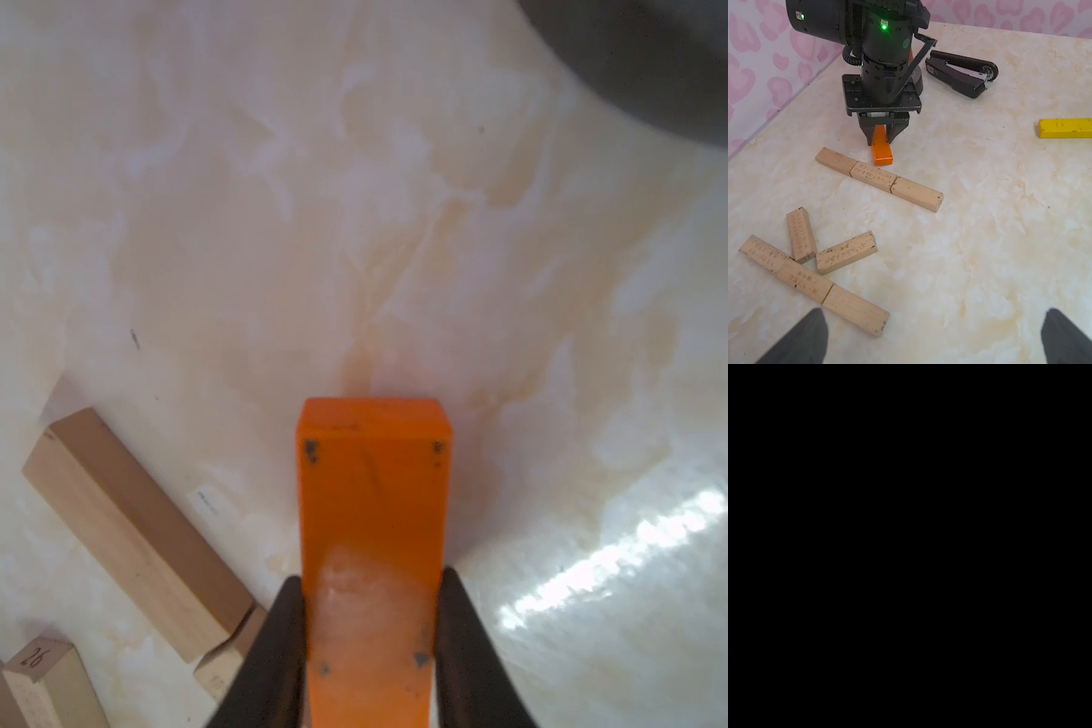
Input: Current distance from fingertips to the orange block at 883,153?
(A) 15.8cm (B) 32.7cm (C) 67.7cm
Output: (B) 32.7cm
